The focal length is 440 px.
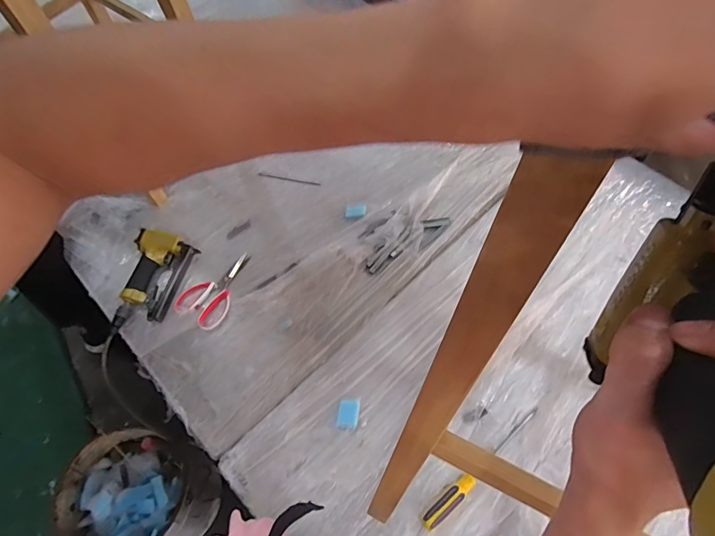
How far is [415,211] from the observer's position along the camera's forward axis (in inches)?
39.38

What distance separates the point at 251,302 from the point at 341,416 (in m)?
0.307

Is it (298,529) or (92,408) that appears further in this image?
(92,408)

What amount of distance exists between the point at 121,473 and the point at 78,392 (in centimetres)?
46.8

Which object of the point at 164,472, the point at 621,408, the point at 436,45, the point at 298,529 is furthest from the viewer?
the point at 164,472

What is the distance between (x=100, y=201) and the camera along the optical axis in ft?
3.415

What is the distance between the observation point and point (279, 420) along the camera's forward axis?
32.22 inches

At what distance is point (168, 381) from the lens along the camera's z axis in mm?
867

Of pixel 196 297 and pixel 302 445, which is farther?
pixel 196 297

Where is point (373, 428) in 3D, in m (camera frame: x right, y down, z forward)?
(0.031, 0.295, 0.800)

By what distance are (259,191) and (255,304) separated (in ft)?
1.012

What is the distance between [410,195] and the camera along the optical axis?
3.329ft

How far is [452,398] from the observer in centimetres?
37.1

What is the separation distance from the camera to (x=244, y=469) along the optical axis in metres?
0.779

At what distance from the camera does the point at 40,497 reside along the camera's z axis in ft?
4.265

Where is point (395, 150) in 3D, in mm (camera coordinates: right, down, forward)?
(100, -305, 1128)

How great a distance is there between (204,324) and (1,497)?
0.955 m

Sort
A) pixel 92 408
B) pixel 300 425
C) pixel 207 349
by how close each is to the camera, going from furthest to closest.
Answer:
1. pixel 92 408
2. pixel 207 349
3. pixel 300 425

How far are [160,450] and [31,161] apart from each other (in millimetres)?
1158

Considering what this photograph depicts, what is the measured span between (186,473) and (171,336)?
443 mm

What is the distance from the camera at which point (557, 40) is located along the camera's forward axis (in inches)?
5.51

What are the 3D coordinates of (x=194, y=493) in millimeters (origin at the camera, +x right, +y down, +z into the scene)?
(-390, 542, 1060)

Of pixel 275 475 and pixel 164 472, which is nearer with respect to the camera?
pixel 275 475
